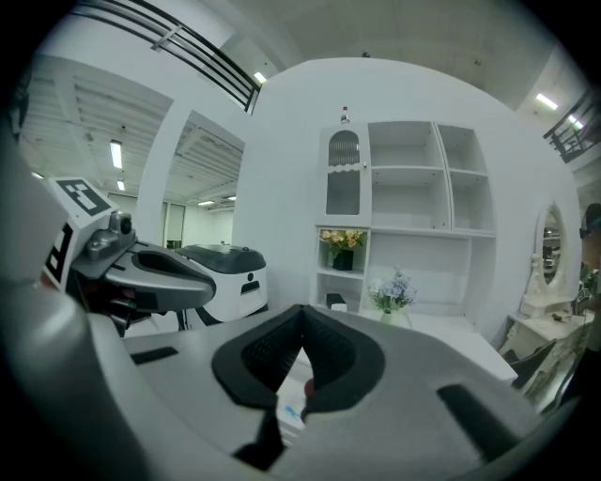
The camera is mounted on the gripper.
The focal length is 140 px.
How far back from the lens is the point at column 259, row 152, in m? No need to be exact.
about 1.40 meters

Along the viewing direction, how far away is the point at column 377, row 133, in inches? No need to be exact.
about 29 inches

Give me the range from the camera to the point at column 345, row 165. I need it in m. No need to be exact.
about 0.72 meters

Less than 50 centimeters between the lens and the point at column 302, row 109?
no

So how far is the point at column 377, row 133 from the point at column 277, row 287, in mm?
about 1392 millimeters

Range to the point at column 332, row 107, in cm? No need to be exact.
about 99 centimeters

